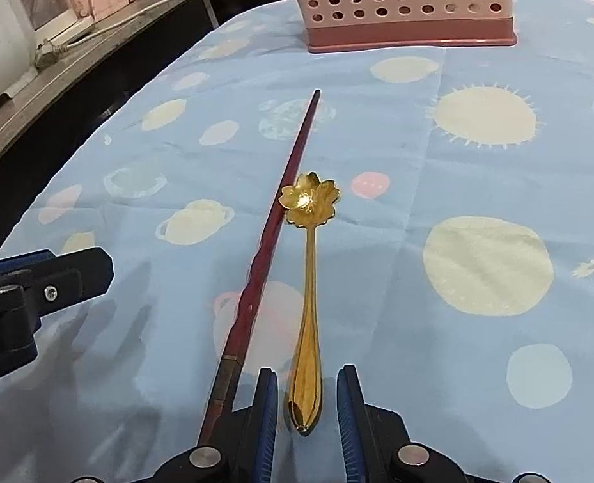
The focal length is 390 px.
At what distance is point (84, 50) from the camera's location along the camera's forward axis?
0.398 metres

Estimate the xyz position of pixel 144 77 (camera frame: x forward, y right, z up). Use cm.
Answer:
(62.4, -26.8, 29.6)

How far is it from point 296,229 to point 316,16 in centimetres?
23.2

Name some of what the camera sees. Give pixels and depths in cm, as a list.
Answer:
- gold spoon (308, 302): 15.6 cm
- single dark red chopstick (268, 244): 18.3 cm

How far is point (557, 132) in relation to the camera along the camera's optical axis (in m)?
0.183

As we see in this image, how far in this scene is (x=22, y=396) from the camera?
0.540 ft

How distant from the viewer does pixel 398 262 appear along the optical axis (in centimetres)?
15.8

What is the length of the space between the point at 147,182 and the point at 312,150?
0.377ft

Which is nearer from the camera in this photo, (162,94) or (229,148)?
(229,148)

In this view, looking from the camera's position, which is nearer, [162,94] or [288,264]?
[288,264]

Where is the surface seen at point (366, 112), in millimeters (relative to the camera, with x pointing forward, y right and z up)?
(237, 42, 81)

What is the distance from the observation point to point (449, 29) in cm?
27.7

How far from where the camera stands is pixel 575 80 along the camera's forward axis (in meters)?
0.213

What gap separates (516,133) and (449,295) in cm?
11.4

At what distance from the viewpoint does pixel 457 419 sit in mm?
110

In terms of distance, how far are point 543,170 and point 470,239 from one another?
63 millimetres

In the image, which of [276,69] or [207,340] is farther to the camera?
[276,69]

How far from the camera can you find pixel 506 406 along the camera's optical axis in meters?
0.107
